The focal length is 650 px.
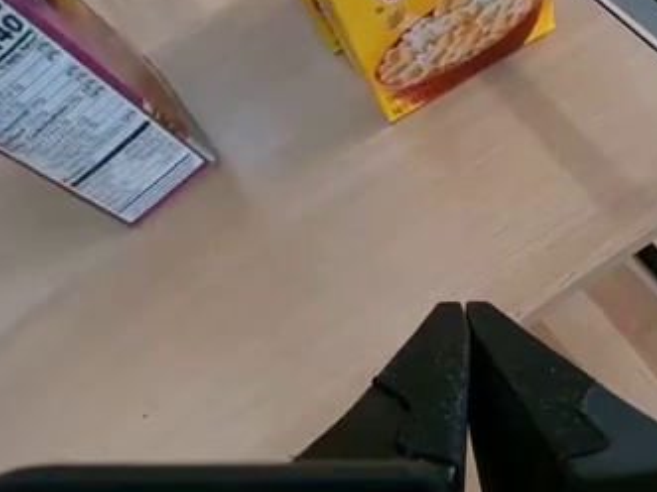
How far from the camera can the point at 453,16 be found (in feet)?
0.673

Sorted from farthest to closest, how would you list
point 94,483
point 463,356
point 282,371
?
point 282,371 → point 463,356 → point 94,483

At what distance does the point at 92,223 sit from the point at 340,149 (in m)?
0.104

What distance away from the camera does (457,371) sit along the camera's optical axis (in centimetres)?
7.7

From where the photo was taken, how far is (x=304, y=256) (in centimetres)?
22.7

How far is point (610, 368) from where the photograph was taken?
0.314m

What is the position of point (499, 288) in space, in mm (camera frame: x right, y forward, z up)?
(54, 198, -13)

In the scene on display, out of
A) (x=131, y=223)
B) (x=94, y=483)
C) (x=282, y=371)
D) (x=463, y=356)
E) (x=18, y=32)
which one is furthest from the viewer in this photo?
(x=131, y=223)

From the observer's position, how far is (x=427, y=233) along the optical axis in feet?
0.702

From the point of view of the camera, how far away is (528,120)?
0.719 ft

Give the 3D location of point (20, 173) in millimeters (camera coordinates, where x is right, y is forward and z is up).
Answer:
(-131, 292, 31)

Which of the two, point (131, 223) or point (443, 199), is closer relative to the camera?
point (443, 199)

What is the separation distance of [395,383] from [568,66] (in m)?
0.186

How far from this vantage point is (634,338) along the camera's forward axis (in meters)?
0.316

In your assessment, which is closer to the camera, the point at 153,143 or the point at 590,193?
the point at 590,193

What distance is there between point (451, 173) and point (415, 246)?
30 mm

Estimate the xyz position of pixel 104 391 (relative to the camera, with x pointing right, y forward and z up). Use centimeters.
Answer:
(-7.5, 23.1, -4.9)

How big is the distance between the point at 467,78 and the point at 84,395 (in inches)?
6.92

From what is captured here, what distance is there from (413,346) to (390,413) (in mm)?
20

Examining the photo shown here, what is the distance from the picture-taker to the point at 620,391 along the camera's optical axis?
1.011ft

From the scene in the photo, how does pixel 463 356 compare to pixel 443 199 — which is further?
pixel 443 199

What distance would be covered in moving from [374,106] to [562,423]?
19.4cm

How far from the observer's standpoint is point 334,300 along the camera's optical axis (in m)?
0.216
